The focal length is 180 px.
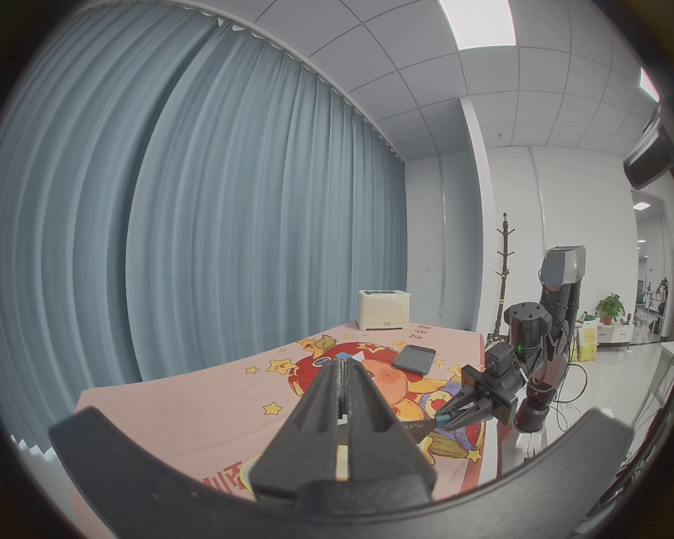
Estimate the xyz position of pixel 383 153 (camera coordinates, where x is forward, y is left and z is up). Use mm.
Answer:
(2243, -652, 1616)

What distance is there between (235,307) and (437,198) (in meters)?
3.071

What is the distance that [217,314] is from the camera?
817 millimetres

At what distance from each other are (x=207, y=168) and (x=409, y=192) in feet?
9.747

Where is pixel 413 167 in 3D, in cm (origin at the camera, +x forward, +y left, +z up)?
(280.9, -135.7, 178.2)

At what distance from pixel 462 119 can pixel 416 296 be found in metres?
2.656

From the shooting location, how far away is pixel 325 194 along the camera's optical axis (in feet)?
4.604

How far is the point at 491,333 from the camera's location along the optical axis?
1.940 metres

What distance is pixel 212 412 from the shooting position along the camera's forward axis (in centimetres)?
24.8

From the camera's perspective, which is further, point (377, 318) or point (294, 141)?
point (294, 141)

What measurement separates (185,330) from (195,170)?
2.600ft

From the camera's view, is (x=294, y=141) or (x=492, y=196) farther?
(x=492, y=196)

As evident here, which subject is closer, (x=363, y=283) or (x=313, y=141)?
(x=313, y=141)

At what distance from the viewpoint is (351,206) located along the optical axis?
167.0 cm

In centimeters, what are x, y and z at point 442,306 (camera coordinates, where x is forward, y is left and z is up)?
(259.2, -166.5, -59.3)

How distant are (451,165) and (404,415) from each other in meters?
3.367

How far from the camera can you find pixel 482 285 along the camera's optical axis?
138.3cm

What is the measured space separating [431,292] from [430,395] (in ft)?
8.891

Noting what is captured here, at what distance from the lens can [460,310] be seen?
2408 mm

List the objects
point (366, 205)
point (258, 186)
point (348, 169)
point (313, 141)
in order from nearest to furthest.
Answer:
point (258, 186)
point (313, 141)
point (348, 169)
point (366, 205)

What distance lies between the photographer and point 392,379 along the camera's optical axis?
408 mm

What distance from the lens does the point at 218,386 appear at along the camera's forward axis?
0.331 metres

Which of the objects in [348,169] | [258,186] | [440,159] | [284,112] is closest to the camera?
[258,186]
